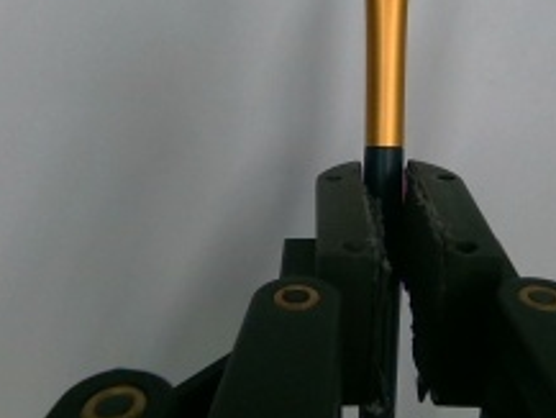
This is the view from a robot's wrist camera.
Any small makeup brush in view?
Yes.

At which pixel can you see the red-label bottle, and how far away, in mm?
No red-label bottle in view, so I can't say.

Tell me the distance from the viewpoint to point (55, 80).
Approximately 148 millimetres.

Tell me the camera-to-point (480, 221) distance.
Approximately 81 millimetres.

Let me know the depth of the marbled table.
I can't spot any marbled table.

